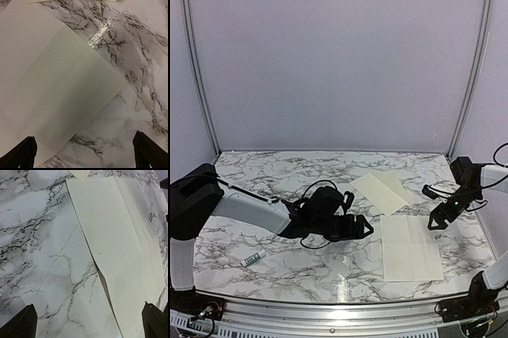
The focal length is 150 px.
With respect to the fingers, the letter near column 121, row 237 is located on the right.
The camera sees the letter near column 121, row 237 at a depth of 21.7 cm.
